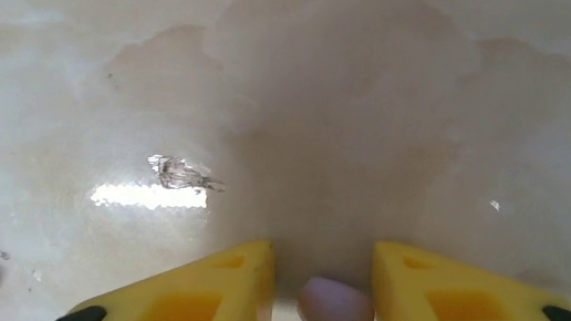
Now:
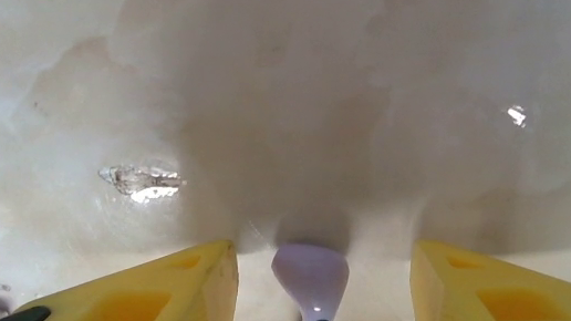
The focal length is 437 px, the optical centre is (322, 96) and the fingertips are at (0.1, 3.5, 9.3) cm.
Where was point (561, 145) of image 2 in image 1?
out of view
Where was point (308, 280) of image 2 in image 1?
[331, 318]
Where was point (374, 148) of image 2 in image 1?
[430, 199]
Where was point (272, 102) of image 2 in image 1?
[345, 130]
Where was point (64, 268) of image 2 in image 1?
[75, 249]
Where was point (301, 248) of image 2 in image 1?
[330, 283]
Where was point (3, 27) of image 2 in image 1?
out of view
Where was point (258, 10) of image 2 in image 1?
[360, 40]
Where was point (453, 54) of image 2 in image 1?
[530, 127]
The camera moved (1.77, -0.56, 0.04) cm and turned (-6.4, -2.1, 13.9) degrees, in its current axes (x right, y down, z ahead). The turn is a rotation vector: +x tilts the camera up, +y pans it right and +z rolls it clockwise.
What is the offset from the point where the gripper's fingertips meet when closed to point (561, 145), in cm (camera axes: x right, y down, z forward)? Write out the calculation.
Same point in image 1: out of view, so can't triangulate
Depth: about 8.6 cm
Right of the camera = (x - centre x) * depth / focal length = (561 - 322) * 8.6 / 437 = 4.7 cm
Down from the camera = (y - centre y) * depth / focal length = (145 - 96) * 8.6 / 437 = 1.0 cm
From the fingertips = (right, down, depth) - fingertips = (4.7, 1.0, 8.6) - (0.1, 3.5, 9.3) = (4.6, -2.5, -0.7) cm
Would closing now pinch that exact spot? no
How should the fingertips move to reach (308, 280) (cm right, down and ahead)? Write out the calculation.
Same point in image 1: (331, 318)
Lens distortion: small
Without the rotation = (331, 318) rotated by (6.4, 2.1, -13.9) degrees = (391, 251)
Disparity in x = 391 - 308 = 83 px
Pixels from centre = 391 - 322 = 69 px
Depth = (focal length * move right - pixels from centre * move ahead) / disparity = (437 * 1.77 - 69 * 0.04) / 83 = (773.49 - 2.76) / 83 = 770.73 / 83 = 9.3 cm
Right of the camera = (x - centre x) * depth / focal length = (308 - 322) * 9.3 / 437 = -0.3 cm
Down from the camera = (y - centre y) * depth / focal length = (280 - 96) * 9.3 / 437 = 3.9 cm
From the fingertips = (right, down, depth) - fingertips = (-0.3, 3.9, 9.3) - (0.1, 3.5, 9.3) = (-0.4, 0.4, 0.0) cm
Would closing now pinch that exact spot? yes
